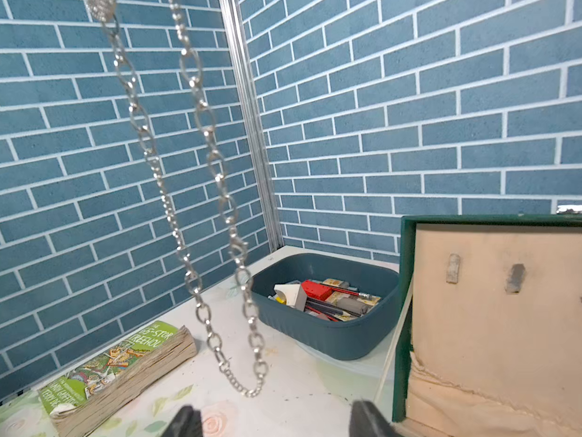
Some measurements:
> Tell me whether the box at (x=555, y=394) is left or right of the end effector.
right
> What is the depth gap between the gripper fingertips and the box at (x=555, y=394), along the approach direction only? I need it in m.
0.08
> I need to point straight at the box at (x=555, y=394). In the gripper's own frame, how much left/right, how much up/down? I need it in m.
right by 0.19, down by 0.10
